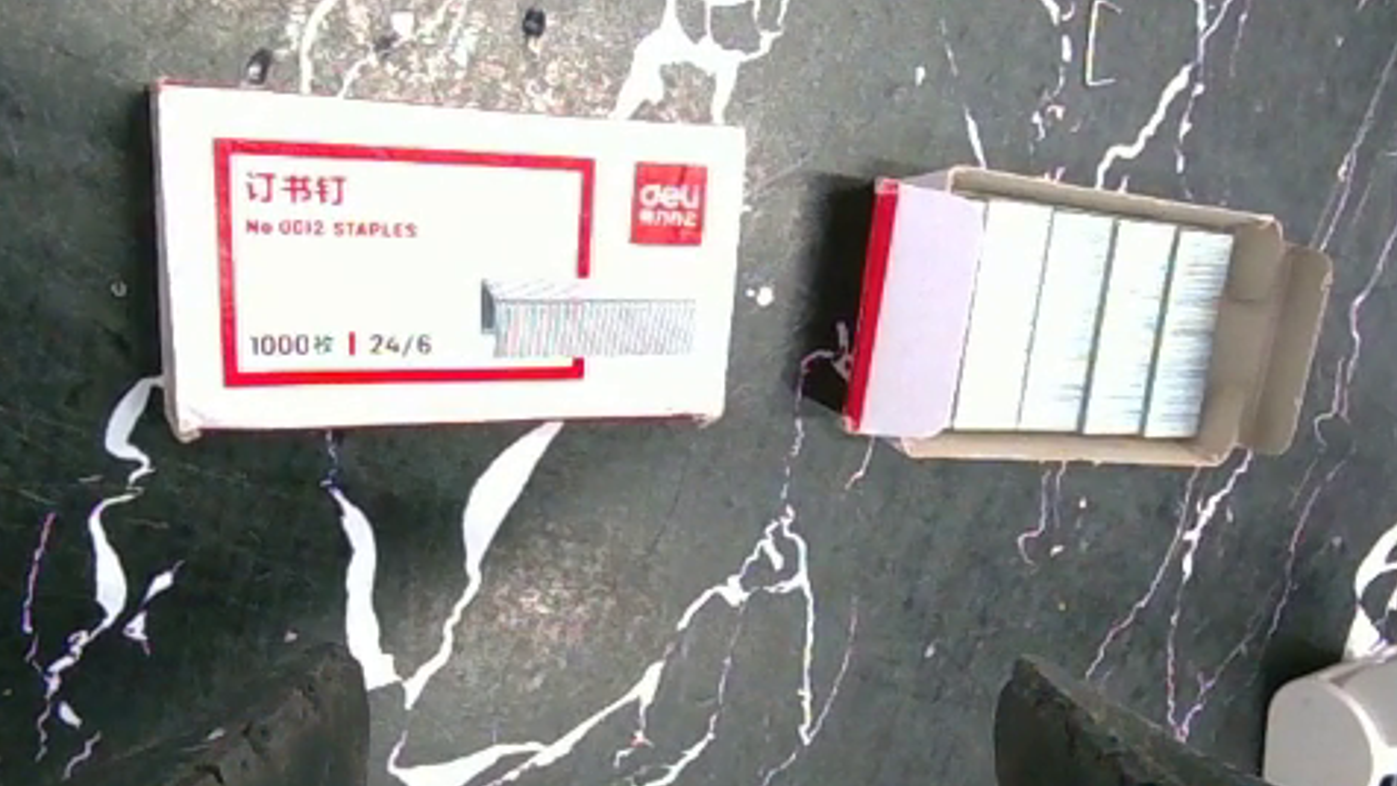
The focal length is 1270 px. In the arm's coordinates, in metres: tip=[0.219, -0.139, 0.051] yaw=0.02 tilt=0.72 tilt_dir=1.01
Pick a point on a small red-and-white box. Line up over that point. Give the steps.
Small red-and-white box: pixel (429, 262)
Spot straight below the gripper: (561, 582)
Offset right in the image ≈ -0.021 m
Offset up in the image ≈ 0.047 m
Image right, in the arm's axes = (cos(yaw), sin(yaw)) = (cos(0.02), sin(0.02)) = (1.000, 0.020)
Image up, in the arm's axes = (-sin(yaw), cos(yaw)) = (-0.020, 1.000)
Move = offset right * image right + offset up * image up = -0.021 * (1.000, 0.020) + 0.047 * (-0.020, 1.000) = (-0.022, 0.047) m
Goal = tip + move = (0.219, -0.139) + (-0.022, 0.047) = (0.197, -0.092) m
Length of the move = sqrt((-0.022)^2 + 0.047^2) = 0.052 m
Already lined up (within 0.02 m)? 0.052 >= 0.02, so no
